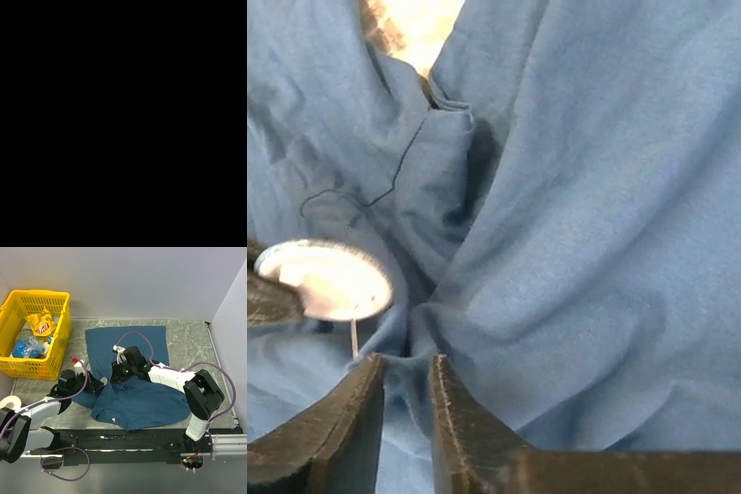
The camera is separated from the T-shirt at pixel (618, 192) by 174 mm.
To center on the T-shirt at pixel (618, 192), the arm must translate right.
